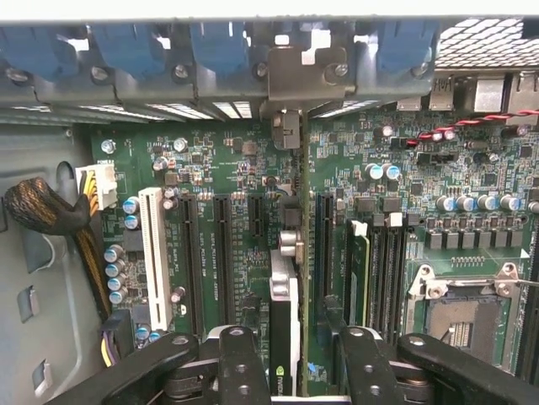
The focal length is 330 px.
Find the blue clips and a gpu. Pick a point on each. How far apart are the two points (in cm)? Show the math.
Blue clips: at (127, 46), depth ≈ 7.1 cm
Gpu: at (286, 321), depth ≈ 13.8 cm
Difference across the image ≈ 9.1 cm
Depth difference = 13.8 - 7.1 = 6.7 cm
Straight-line distance = √(difference across the image² + depth difference²) = √(9.1² + 6.7²) = 11.3 cm
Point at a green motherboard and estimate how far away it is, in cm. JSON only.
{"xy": [237, 169], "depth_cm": 19.8}
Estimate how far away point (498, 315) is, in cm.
22.2
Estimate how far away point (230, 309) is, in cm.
21.5
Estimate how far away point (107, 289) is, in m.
0.20
